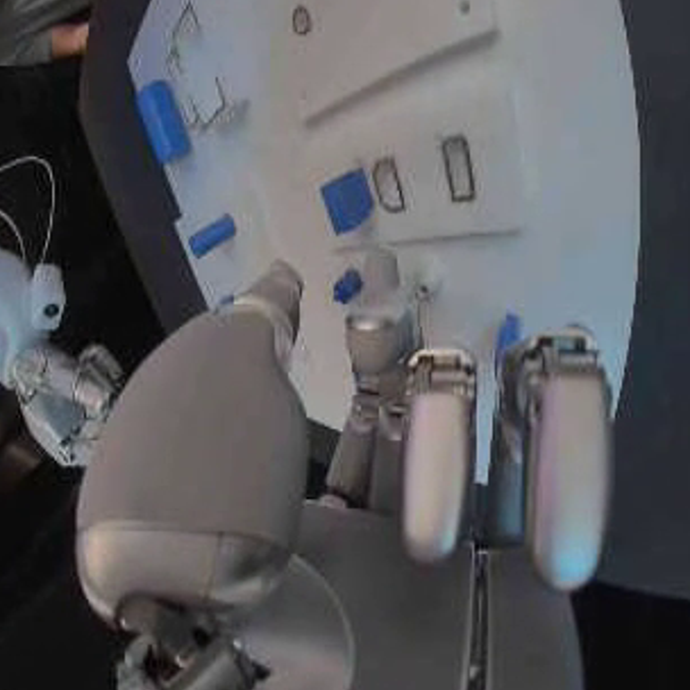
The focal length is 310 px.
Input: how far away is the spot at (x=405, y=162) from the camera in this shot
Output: The camera is 0.13 meters from the spot at (x=405, y=162).
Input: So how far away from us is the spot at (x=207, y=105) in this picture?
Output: I'd say 0.17 meters.
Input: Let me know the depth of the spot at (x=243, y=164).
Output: It's roughly 0.20 meters from the lens.
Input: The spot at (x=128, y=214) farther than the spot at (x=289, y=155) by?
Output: Estimated 0.25 meters.
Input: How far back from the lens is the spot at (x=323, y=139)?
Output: It's 0.16 meters away.
